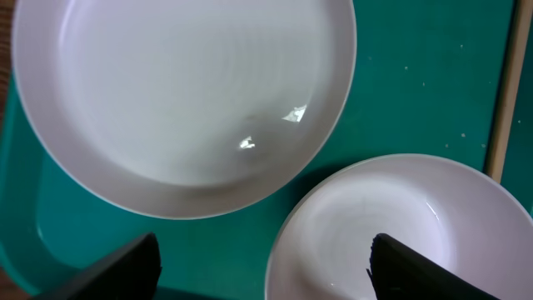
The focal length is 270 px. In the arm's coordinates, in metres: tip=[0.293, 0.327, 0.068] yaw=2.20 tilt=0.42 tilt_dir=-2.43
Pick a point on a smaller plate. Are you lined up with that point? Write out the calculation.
Smaller plate: at (400, 225)
Going straight down, the gripper lands at: (268, 203)
Gap right in the image ≈ 0.081 m
Gap up in the image ≈ -0.012 m
Image right, in the arm's axes = (cos(yaw), sin(yaw)) = (cos(2.20), sin(2.20)) = (-0.589, 0.808)
Image up, in the arm's axes = (-sin(yaw), cos(yaw)) = (-0.808, -0.589)
Move = gap right × image right + gap up × image up = 0.081 × (-0.589, 0.808) + (-0.012) × (-0.808, -0.589) = (-0.038, 0.073) m
Goal = tip + move = (0.293, 0.327) + (-0.038, 0.073) = (0.255, 0.400) m
Length of the move = √((-0.038)² + 0.073²) = 0.082 m
Lined up (within 0.02 m)? 0.082 ≥ 0.02, so no
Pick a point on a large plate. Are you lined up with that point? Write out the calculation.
Large plate: at (174, 92)
Going straight down, the gripper lands at: (268, 203)
Gap right in the image ≈ -0.059 m
Gap up in the image ≈ 0.069 m
Image right, in the arm's axes = (cos(yaw), sin(yaw)) = (cos(2.20), sin(2.20)) = (-0.589, 0.808)
Image up, in the arm's axes = (-sin(yaw), cos(yaw)) = (-0.808, -0.589)
Move = gap right × image right + gap up × image up = -0.059 × (-0.589, 0.808) + 0.069 × (-0.808, -0.589) = (-0.021, -0.088) m
Goal = tip + move = (0.293, 0.327) + (-0.021, -0.088) = (0.272, 0.239) m
Length of the move = √((-0.021)² + (-0.088)²) = 0.090 m
Lined up (within 0.02 m)? 0.090 ≥ 0.02, so no
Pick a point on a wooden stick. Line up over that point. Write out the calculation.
Wooden stick: at (502, 92)
Going straight down, the gripper lands at: (268, 203)
Gap right in the image ≈ 0.141 m
Gap up in the image ≈ 0.070 m
Image right, in the arm's axes = (cos(yaw), sin(yaw)) = (cos(2.20), sin(2.20)) = (-0.589, 0.808)
Image up, in the arm's axes = (-sin(yaw), cos(yaw)) = (-0.808, -0.589)
Move = gap right × image right + gap up × image up = 0.141 × (-0.589, 0.808) + 0.070 × (-0.808, -0.589) = (-0.140, 0.073) m
Goal = tip + move = (0.293, 0.327) + (-0.140, 0.073) = (0.153, 0.400) m
Length of the move = √((-0.140)² + 0.073²) = 0.158 m
Already lined up (within 0.02 m)? 0.158 ≥ 0.02, so no
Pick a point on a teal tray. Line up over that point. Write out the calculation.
Teal tray: at (416, 83)
Going straight down, the gripper lands at: (268, 203)
Gap right in the image ≈ 0.089 m
Gap up in the image ≈ 0.074 m
Image right, in the arm's axes = (cos(yaw), sin(yaw)) = (cos(2.20), sin(2.20)) = (-0.589, 0.808)
Image up, in the arm's axes = (-sin(yaw), cos(yaw)) = (-0.808, -0.589)
Move = gap right × image right + gap up × image up = 0.089 × (-0.589, 0.808) + 0.074 × (-0.808, -0.589) = (-0.112, 0.028) m
Goal = tip + move = (0.293, 0.327) + (-0.112, 0.028) = (0.181, 0.355) m
Length of the move = √((-0.112)² + 0.028²) = 0.115 m
Already lined up (within 0.02 m)? 0.115 ≥ 0.02, so no
